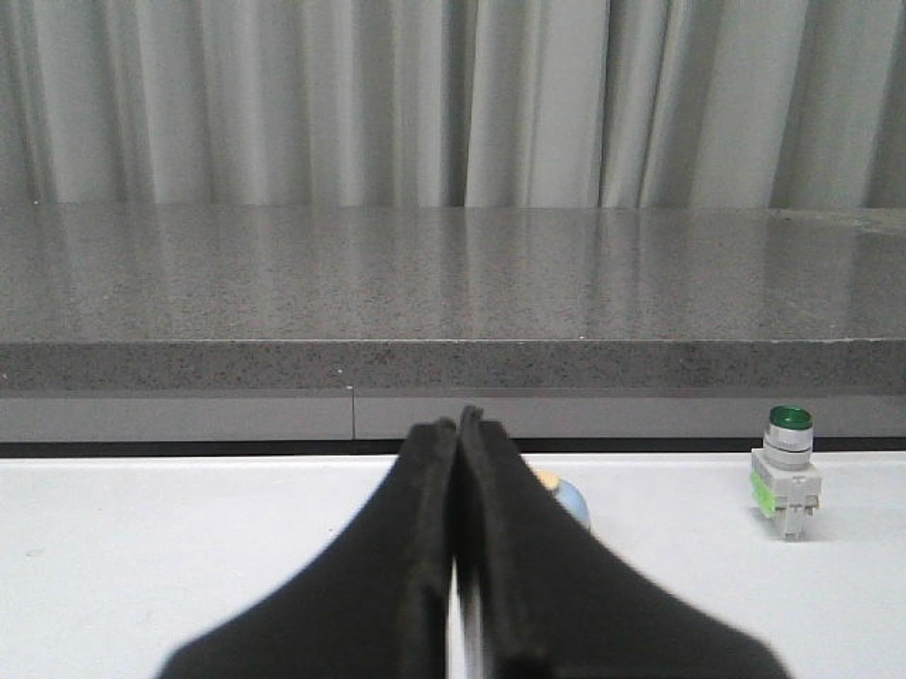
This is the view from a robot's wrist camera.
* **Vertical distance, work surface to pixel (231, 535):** 0.0 centimeters
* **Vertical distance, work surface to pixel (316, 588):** 23.2 centimeters
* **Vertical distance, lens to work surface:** 28.0 centimeters
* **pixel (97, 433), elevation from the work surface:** 2.0 centimeters
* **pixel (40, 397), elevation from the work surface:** 5.3 centimeters
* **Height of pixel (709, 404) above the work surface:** 3.9 centimeters
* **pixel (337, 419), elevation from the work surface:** 2.9 centimeters
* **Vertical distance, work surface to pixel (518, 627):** 23.3 centimeters
